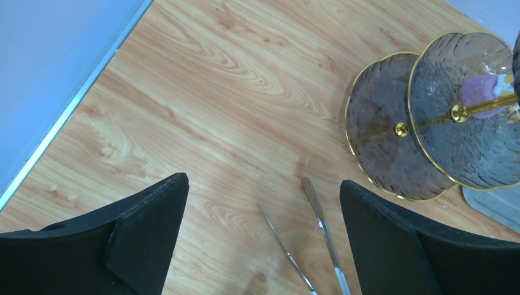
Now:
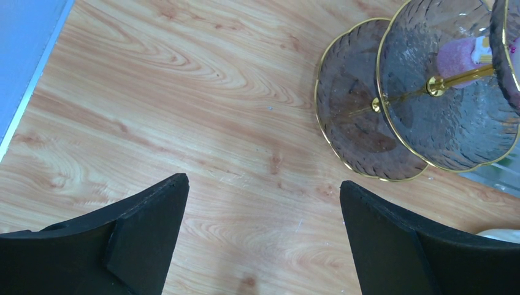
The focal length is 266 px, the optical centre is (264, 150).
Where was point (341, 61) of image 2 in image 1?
[372, 85]
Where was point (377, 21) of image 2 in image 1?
[407, 54]
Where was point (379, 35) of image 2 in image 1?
[407, 67]
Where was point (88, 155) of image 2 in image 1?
[137, 133]
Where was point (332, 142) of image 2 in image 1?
[356, 156]
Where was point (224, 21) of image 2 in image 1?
[272, 37]
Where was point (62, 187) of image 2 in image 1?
[109, 156]
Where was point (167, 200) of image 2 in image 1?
on the gripper
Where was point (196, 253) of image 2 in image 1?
[216, 239]
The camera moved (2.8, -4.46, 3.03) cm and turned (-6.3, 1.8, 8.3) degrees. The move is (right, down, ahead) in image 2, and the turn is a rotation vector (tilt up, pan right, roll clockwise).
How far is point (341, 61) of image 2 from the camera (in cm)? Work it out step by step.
Match in image 1: (372, 85)
Lens distortion: small
With the camera's turn undone = (372, 85) rotated by (6.3, -1.8, -8.3) degrees = (353, 39)
Disparity in y = 39 − 61 = -22 px
Pixels from centre = 39 − 150 = -111 px
Depth = (focal length × move down − pixels from centre × move ahead) / disparity = (266 × (-4.46) − (-111) × 3.03) / (-22) = (-1186.36 − (-336.33)) / (-22) = -850.03 / (-22) = 38.6 cm
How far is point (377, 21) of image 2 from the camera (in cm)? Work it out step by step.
Match in image 1: (407, 54)
Lens distortion: small
With the camera's turn undone = (407, 54) rotated by (6.3, -1.8, -8.3) degrees = (386, 1)
Disparity in y = 1 − 21 = -20 px
Pixels from centre = 1 − 150 = -149 px
Depth = (focal length × move down − pixels from centre × move ahead) / disparity = (266 × (-4.46) − (-149) × 3.03) / (-20) = (-1186.36 − (-451.47)) / (-20) = -734.89 / (-20) = 36.7 cm
